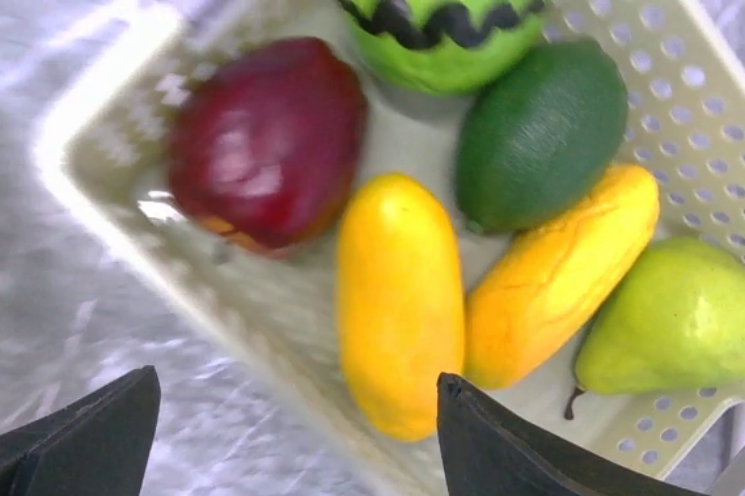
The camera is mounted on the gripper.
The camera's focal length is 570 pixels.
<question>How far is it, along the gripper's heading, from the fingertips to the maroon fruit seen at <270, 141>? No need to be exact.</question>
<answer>9 centimeters</answer>
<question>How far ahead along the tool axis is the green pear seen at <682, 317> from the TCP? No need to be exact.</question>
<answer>8 centimeters</answer>
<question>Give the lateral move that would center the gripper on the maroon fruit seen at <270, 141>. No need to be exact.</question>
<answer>left 1 centimeter</answer>
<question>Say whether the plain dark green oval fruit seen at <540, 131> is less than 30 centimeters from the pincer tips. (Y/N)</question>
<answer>Y</answer>
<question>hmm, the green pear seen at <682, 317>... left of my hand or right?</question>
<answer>right</answer>
